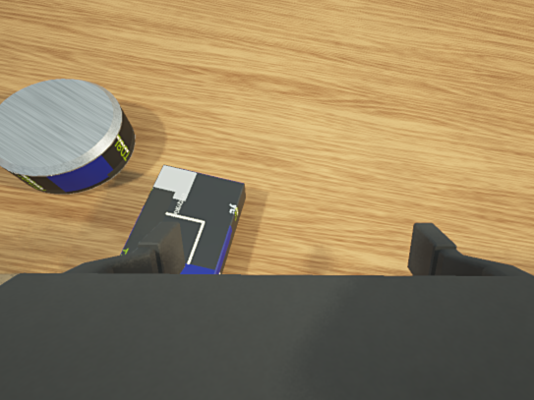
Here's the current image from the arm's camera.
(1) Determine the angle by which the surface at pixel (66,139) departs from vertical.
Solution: 90°
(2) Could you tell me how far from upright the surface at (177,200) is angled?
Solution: 90°
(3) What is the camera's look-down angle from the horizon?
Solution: 64°
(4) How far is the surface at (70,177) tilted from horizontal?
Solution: 90°
